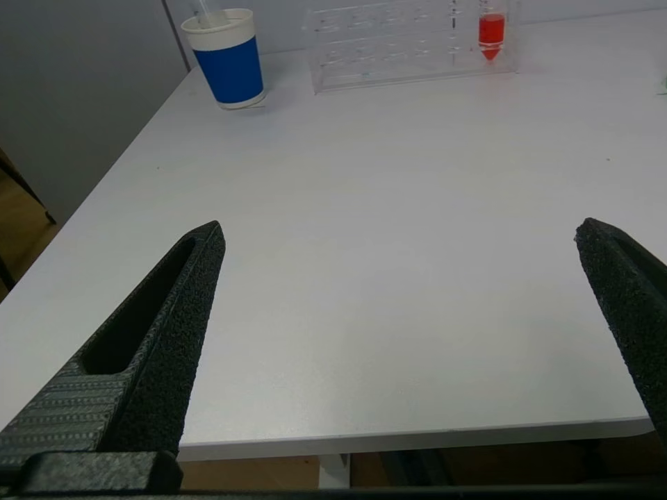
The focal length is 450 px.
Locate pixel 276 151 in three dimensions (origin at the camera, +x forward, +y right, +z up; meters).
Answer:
(0.434, -0.053, 0.095)

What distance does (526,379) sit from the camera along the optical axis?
0.220 metres

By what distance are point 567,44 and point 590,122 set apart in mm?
192

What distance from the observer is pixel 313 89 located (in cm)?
52.6

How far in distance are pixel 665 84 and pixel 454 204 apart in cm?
27.4

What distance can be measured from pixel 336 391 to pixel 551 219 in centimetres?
18.7

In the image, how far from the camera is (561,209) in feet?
1.000

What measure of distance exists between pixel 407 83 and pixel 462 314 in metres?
0.327

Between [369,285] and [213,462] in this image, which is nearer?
[213,462]

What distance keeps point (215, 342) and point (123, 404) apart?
207 millimetres

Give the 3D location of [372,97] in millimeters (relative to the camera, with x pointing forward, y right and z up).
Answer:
(484, 43, 166)

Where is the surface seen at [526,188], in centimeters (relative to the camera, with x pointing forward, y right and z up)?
(32.9, 14.7, 4.7)

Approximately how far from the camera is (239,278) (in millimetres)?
314

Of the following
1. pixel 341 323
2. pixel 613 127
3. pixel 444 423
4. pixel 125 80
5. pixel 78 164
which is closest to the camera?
pixel 444 423

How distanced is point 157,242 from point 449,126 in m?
0.274

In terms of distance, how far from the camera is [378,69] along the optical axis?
0.521 meters

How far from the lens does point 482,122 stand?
407 mm

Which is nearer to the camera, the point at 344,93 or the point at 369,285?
the point at 369,285

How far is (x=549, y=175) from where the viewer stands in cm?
33.5

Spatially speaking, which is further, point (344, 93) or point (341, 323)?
point (344, 93)

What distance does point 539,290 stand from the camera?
258 mm

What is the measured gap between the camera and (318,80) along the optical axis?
526mm

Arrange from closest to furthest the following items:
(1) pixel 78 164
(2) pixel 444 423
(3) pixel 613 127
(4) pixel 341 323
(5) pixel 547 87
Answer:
1. (2) pixel 444 423
2. (4) pixel 341 323
3. (3) pixel 613 127
4. (5) pixel 547 87
5. (1) pixel 78 164
